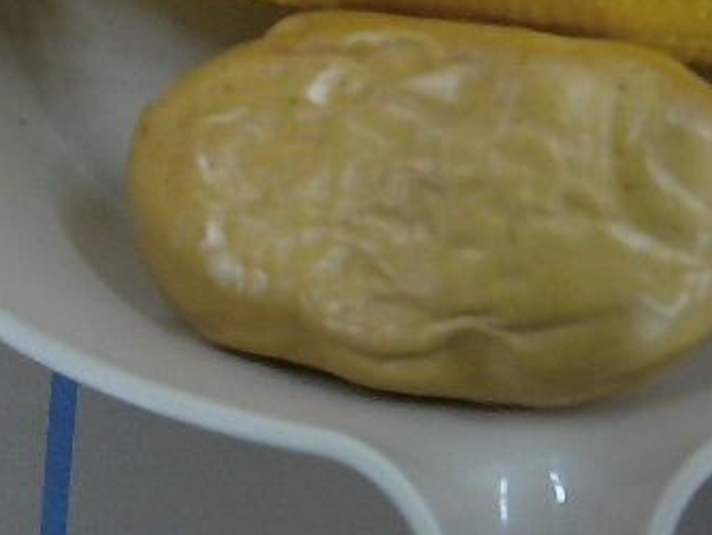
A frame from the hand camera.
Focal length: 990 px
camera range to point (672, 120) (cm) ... 13.6
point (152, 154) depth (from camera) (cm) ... 14.6
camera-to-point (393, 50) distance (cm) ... 14.1
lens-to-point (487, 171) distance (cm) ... 13.2
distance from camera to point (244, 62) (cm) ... 14.7
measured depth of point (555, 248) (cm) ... 13.2
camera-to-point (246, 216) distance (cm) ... 13.9
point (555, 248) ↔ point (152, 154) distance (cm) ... 5.9
